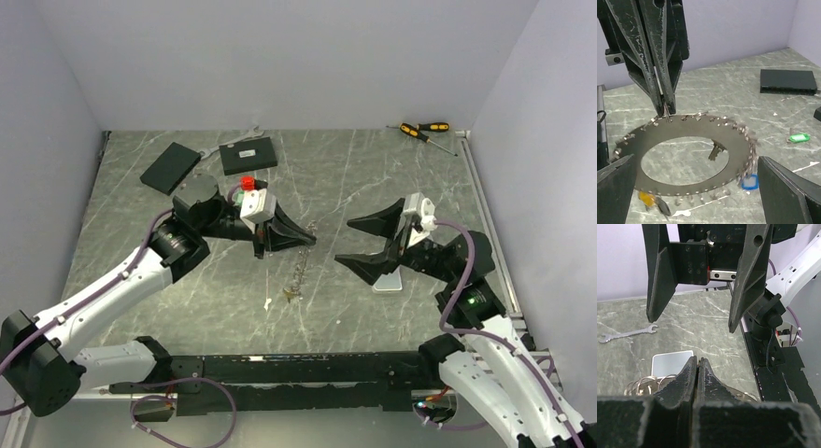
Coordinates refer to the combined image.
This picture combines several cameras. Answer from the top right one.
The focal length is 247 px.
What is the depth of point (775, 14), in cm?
87.0
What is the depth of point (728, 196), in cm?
48.3
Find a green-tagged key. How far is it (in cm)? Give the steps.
Pixel: (799, 137)
Opposite edges: (788, 139), (810, 136)
Apparent size = sqrt((810 - 788)^2 + (139 - 136)^2) = 22 px
Physical size ≈ 5.4 cm
Depth = focal length * physical size / apparent size = 247 * 5.4 / 22 = 60.6 cm
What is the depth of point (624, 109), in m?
0.71
